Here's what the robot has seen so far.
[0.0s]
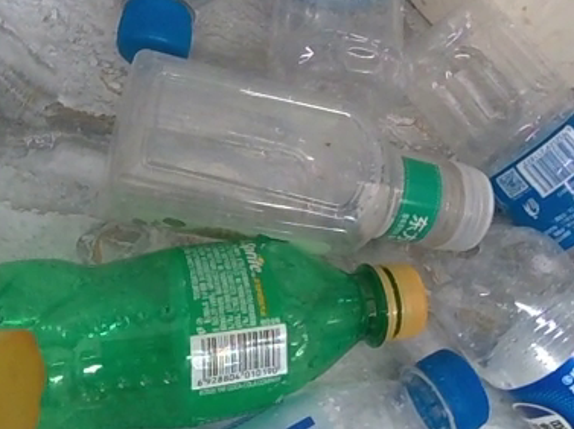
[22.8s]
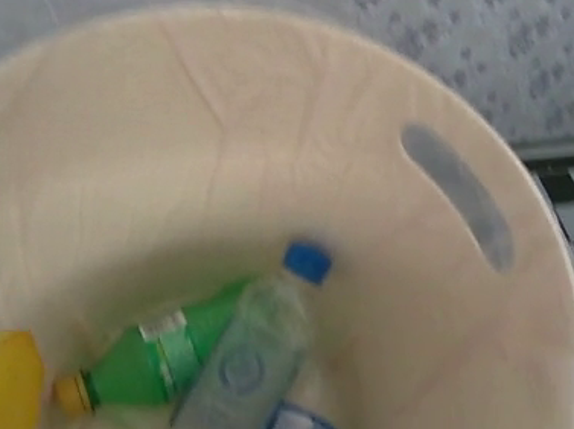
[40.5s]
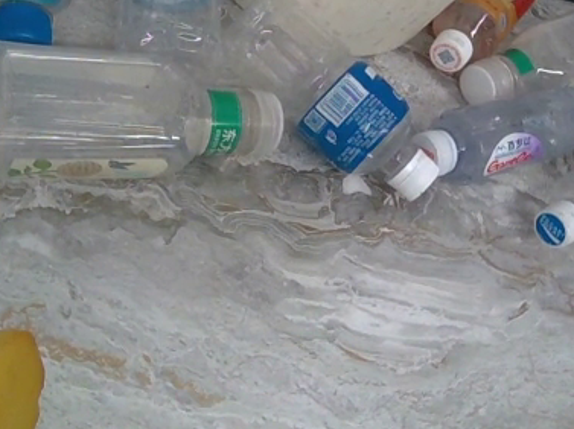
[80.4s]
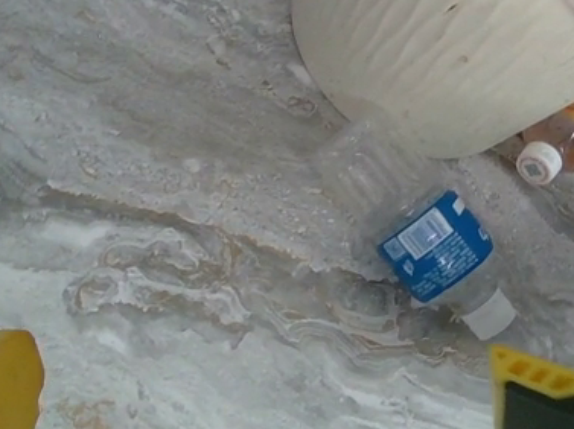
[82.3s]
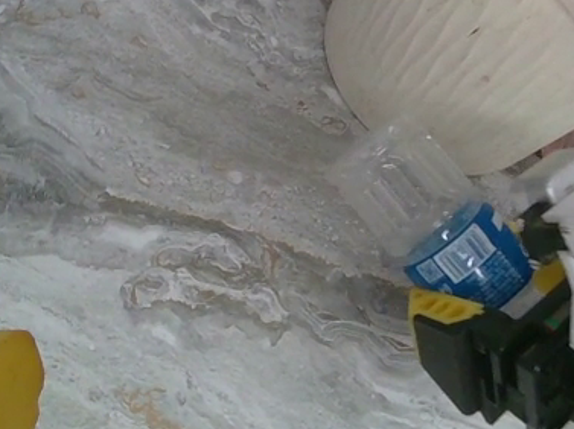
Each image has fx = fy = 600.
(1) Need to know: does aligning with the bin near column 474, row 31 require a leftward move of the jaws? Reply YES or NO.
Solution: NO
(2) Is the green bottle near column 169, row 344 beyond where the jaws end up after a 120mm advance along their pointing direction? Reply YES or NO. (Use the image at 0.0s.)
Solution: NO
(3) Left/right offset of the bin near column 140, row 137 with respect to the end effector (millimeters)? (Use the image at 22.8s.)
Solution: Estimate: 108mm to the left.
